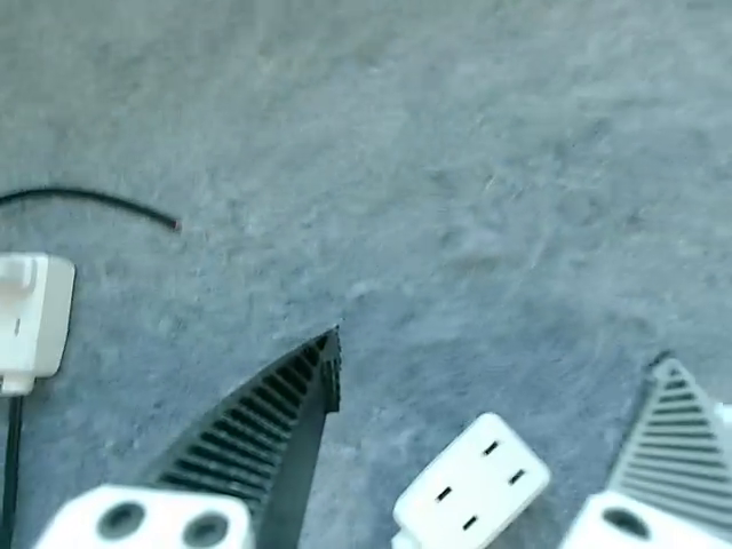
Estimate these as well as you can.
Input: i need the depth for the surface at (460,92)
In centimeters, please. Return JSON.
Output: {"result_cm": 25}
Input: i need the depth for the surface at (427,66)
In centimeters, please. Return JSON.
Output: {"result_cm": 26}
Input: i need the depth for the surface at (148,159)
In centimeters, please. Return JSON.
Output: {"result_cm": 27}
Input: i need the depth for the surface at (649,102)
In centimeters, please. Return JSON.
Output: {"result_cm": 24}
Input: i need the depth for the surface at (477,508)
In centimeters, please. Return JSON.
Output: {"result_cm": 18}
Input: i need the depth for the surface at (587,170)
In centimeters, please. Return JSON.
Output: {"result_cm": 23}
